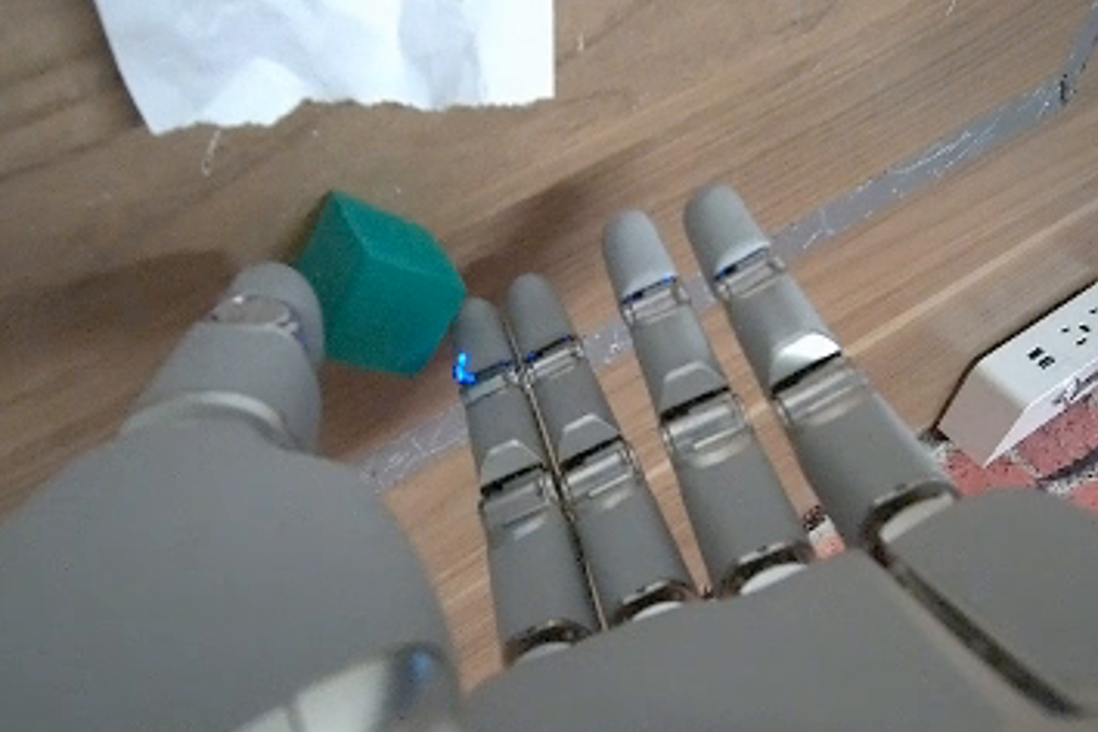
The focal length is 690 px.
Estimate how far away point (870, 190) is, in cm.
26.1
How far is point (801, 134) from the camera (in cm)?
21.7
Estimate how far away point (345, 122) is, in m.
0.137
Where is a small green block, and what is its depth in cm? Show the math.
Position in the image: (379, 268)
Edge pixels: (301, 257), (447, 326)
Size in the image = sqrt((447 - 301)^2 + (326 - 257)^2) = 161 px
Physical size: about 3.2 cm
Distance from the camera = focal length * physical size / size in the image = 690 * 3.2 / 161 = 13.7 cm
